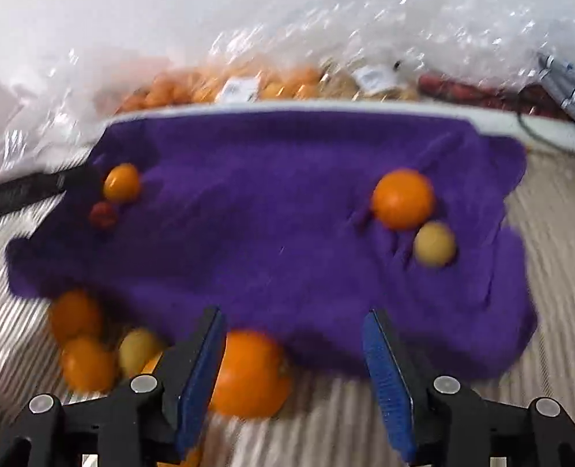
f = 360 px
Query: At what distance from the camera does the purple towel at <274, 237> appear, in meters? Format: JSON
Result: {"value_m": 0.237}
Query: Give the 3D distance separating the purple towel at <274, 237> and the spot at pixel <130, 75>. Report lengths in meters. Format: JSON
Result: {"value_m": 0.308}
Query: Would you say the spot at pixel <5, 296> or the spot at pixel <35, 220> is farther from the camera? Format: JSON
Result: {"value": "spot at pixel <35, 220>"}
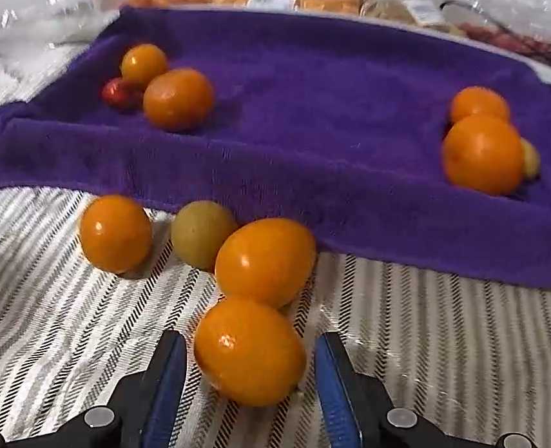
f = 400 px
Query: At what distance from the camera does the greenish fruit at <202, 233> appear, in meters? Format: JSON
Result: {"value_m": 0.150}
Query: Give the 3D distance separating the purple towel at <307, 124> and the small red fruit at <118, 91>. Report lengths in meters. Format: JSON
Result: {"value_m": 0.122}
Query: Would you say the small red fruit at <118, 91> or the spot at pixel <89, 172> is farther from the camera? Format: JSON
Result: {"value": "small red fruit at <118, 91>"}
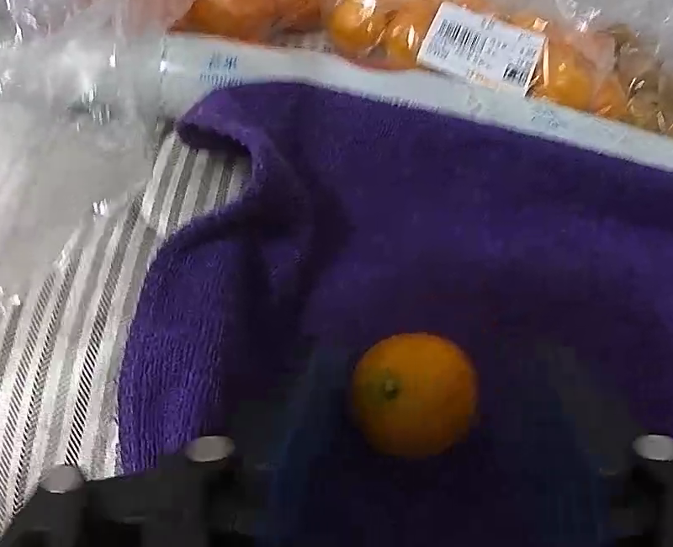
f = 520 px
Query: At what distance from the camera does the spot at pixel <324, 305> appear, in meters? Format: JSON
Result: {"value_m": 0.163}
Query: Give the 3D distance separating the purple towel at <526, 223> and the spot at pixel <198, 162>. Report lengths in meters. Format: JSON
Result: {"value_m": 0.130}
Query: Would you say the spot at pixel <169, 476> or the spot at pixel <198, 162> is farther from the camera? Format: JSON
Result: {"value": "spot at pixel <198, 162>"}
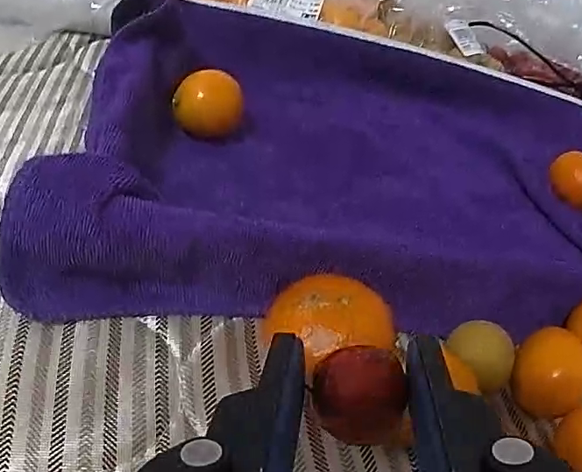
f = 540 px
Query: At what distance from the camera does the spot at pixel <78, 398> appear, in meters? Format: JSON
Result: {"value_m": 0.149}
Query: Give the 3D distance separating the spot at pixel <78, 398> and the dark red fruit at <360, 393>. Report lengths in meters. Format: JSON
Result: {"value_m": 0.091}
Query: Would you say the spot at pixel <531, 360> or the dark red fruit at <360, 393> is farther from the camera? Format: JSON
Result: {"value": "spot at pixel <531, 360>"}
